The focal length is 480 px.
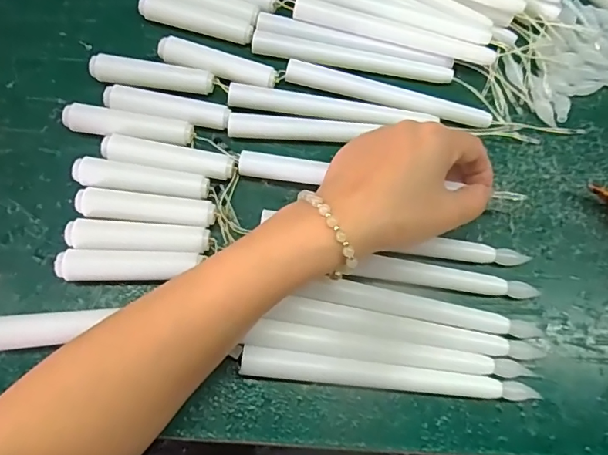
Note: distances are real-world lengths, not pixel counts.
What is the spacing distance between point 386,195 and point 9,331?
0.23m

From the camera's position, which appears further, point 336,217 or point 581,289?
point 581,289

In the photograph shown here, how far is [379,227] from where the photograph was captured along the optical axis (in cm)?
24.8

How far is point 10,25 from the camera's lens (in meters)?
0.35

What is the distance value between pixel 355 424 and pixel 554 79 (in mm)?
277

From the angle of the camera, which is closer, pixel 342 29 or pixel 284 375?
pixel 284 375

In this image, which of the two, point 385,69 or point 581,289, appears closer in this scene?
point 581,289

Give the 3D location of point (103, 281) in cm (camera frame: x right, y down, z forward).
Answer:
(-13.0, 3.4, 30.7)

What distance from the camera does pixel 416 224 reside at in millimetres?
254

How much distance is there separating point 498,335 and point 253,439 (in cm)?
15.9

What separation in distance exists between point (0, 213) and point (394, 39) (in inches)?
12.04

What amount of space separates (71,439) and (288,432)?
4.74 inches

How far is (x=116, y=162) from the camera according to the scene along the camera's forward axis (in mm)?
320

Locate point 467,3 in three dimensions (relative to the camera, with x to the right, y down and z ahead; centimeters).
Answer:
(12.0, -16.6, 35.5)

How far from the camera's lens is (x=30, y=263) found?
0.31 meters

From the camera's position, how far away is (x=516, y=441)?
290 mm

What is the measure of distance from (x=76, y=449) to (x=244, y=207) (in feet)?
0.55

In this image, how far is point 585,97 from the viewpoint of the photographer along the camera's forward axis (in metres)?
0.36

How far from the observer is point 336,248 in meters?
0.24

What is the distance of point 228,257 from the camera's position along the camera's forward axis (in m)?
0.25

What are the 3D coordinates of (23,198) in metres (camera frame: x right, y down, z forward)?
(-0.192, -0.020, 0.322)

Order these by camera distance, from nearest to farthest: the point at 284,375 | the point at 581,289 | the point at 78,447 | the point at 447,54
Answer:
the point at 78,447 → the point at 284,375 → the point at 581,289 → the point at 447,54

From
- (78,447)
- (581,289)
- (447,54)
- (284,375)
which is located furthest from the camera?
(447,54)
